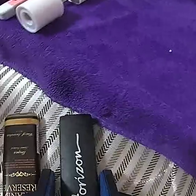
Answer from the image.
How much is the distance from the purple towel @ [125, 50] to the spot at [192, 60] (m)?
0.061
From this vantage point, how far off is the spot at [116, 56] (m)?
0.168
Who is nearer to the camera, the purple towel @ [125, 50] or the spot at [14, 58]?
spot at [14, 58]
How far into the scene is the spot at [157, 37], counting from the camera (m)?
0.187
